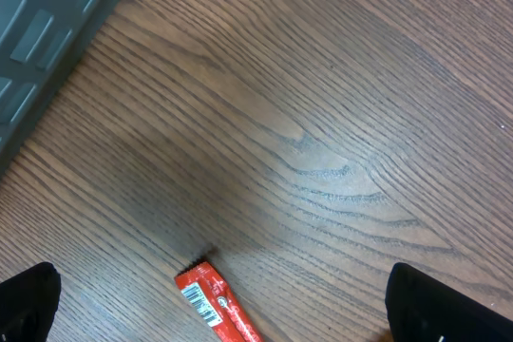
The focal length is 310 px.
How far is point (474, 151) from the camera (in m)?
0.208
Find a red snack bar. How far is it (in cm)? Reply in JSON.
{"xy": [201, 284], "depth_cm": 21.5}
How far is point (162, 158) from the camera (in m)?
0.218
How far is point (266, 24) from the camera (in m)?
0.208
